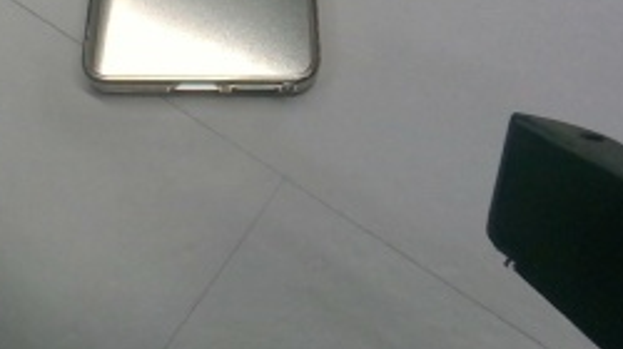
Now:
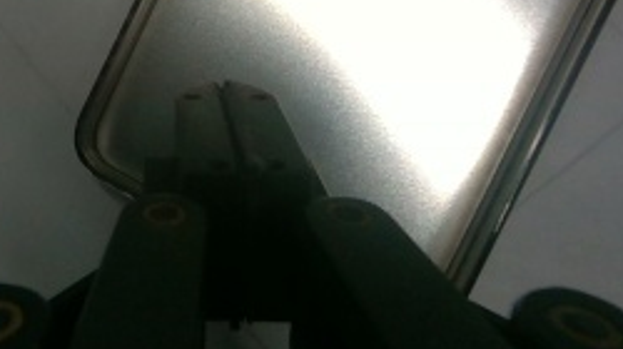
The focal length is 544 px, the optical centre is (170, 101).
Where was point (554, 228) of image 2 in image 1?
[240, 290]
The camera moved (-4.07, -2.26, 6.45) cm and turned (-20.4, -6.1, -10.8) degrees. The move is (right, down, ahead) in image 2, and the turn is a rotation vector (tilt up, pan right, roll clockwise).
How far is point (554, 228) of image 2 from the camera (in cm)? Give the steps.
Same point in image 1: (240, 290)
Lens distortion: small
With the camera's turn undone = (240, 290) rotated by (20.4, 6.1, 10.8) degrees = (277, 106)
Parallax in x = 277 - 554 = -277 px
Pixels from centre = 277 - 170 = 107 px
Depth = (focal length * move right - pixels from centre * move ahead) / parallax = (544 * (-4.07) - 107 * 6.45) / (-277) = (-2214.08 - 690.15) / (-277) = -2904.23 / (-277) = 10.5 cm
